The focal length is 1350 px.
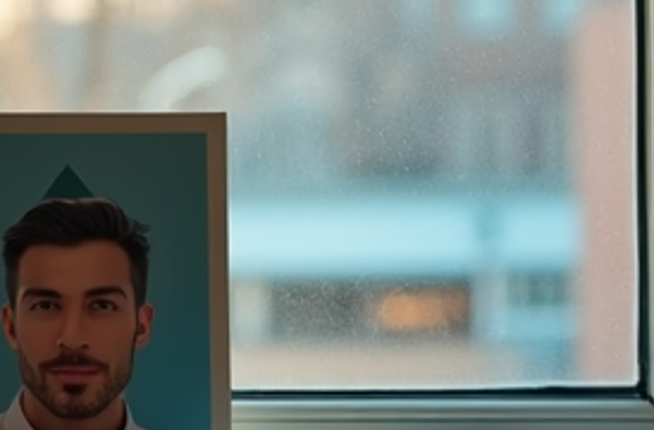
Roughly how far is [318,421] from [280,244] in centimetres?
14

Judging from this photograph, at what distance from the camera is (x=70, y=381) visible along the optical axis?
90cm

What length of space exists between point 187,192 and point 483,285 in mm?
249

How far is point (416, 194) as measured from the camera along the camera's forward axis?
3.37 feet

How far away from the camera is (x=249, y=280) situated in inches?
40.2

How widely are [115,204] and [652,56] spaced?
42 cm

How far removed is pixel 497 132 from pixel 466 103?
3 cm

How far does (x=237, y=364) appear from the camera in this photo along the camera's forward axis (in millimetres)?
1021

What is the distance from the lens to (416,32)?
40.4 inches

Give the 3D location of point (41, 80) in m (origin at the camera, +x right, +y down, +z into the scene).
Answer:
(-0.22, -0.10, 1.01)

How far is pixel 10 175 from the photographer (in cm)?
90

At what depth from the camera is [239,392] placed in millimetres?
1017

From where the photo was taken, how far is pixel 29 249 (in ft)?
2.96

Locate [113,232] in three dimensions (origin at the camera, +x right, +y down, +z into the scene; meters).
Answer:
(-0.15, 0.01, 0.91)

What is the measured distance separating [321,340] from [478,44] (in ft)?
0.83

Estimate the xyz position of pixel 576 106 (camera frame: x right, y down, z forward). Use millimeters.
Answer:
(187, -82, 1032)

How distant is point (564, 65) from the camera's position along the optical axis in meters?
1.03

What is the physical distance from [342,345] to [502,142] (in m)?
0.20
